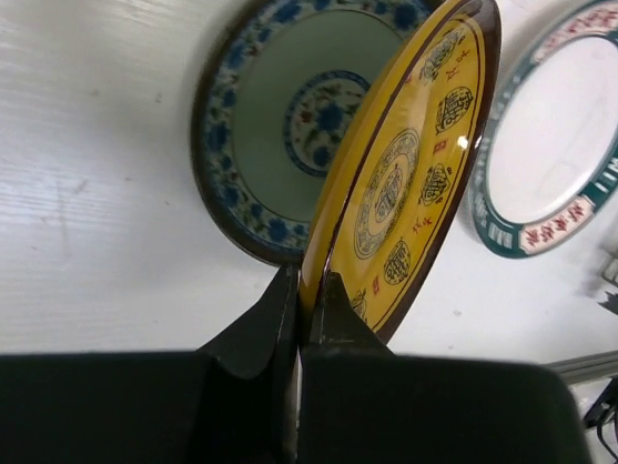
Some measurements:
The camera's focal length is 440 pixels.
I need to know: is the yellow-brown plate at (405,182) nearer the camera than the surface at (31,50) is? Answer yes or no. No
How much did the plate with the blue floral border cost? The photo doesn't show any price, so I can't tell what it cost.
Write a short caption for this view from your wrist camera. Gripper with a tilted plate above two patterned plates
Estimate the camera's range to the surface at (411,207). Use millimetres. 205
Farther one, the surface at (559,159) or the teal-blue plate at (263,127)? surface at (559,159)
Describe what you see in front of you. My dark gripper is at the bottom of the view, with a tilted yellow plate with a brown rim and dark printed emblems at its fingers. Behind it on a scuffed white surface are a plate with a blue floral border and, to the right, a white plate with a green and red patterned rim. A metallic bar and some dark items are partly visible at the lower right.
